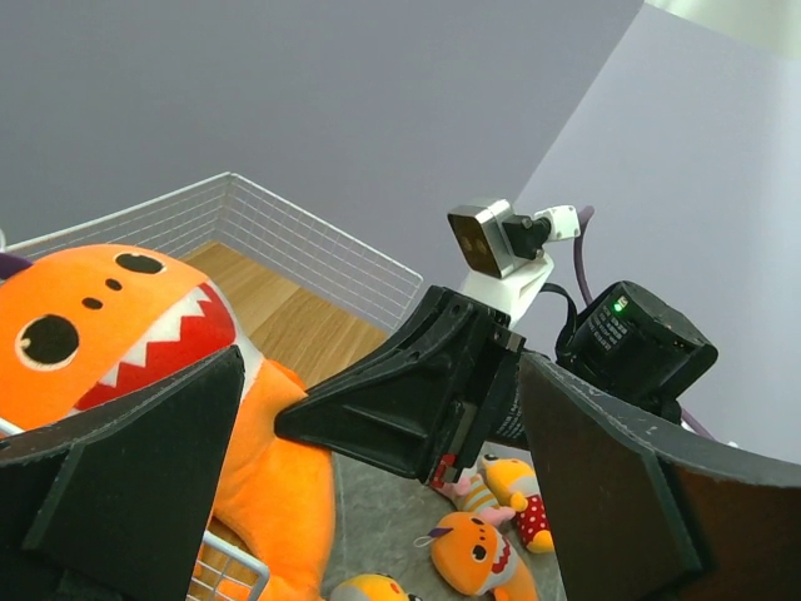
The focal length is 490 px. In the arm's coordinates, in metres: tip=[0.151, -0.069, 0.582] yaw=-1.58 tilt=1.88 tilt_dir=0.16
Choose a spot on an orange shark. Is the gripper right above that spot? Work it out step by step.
Orange shark: pixel (102, 319)
Where the gripper would land: (239, 587)
Gap right in the image ≈ -0.094 m
Gap up in the image ≈ 0.041 m
Image right, in the arm's axes = (cos(yaw), sin(yaw)) = (cos(-1.58), sin(-1.58)) = (-0.009, -1.000)
Image up, in the arm's axes = (-sin(yaw), cos(yaw)) = (1.000, -0.009)
Move = gap right × image right + gap up × image up = -0.094 × (-0.009, -1.000) + 0.041 × (1.000, -0.009) = (0.042, 0.094) m
New position = tip + move = (0.151, -0.069) + (0.042, 0.094) = (0.193, 0.025) m
Length of the move = √(0.042² + 0.094²) = 0.103 m
Lined up (within 0.02 m)? 0.103 ≥ 0.02, so no
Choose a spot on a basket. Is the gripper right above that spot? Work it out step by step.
Basket: pixel (227, 209)
Where the gripper would land: (239, 587)
Gap right in the image ≈ -0.112 m
Gap up in the image ≈ 0.313 m
Image right, in the arm's axes = (cos(yaw), sin(yaw)) = (cos(-1.58), sin(-1.58)) = (-0.009, -1.000)
Image up, in the arm's axes = (-sin(yaw), cos(yaw)) = (1.000, -0.009)
Move = gap right × image right + gap up × image up = -0.112 × (-0.009, -1.000) + 0.313 × (1.000, -0.009) = (0.314, 0.109) m
New position = tip + move = (0.151, -0.069) + (0.314, 0.109) = (0.465, 0.040) m
Length of the move = √(0.314² + 0.109²) = 0.332 m
Lined up (within 0.02 m)? 0.332 ≥ 0.02, so no
